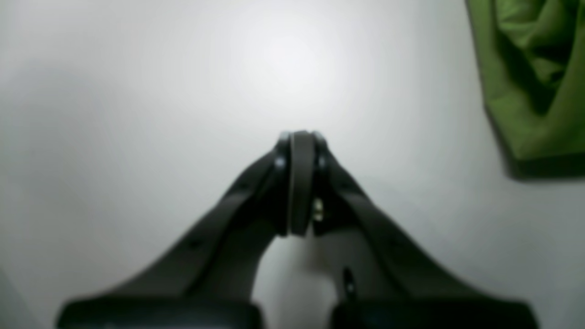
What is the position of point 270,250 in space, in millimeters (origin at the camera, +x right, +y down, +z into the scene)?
(-17, 53, 158)

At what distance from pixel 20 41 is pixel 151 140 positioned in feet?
0.521

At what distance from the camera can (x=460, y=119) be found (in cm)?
13.8

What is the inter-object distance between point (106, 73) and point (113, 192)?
88mm

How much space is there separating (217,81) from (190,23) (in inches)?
1.88

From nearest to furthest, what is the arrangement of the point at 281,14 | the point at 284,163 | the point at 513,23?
the point at 284,163
the point at 513,23
the point at 281,14

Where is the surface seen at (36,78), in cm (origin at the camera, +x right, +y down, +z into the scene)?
(-21.1, -7.2, 19.7)

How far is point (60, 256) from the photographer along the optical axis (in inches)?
7.38

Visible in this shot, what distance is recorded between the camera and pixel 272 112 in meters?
0.159

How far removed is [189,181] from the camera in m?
0.168

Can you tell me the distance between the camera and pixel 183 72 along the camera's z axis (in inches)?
6.73

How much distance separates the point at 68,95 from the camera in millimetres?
190

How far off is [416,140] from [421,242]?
0.059m

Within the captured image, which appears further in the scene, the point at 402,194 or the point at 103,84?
the point at 103,84

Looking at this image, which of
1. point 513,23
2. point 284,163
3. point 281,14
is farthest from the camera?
point 281,14

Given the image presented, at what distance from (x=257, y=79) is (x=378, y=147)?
88 mm

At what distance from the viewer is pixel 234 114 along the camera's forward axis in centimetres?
16.3

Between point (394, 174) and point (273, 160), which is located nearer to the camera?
point (273, 160)

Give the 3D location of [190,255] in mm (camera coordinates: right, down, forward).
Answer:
(-25, 20, 57)

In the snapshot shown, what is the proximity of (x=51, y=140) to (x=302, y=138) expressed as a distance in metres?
0.215

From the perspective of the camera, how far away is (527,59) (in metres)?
0.123

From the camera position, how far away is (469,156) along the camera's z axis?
137mm
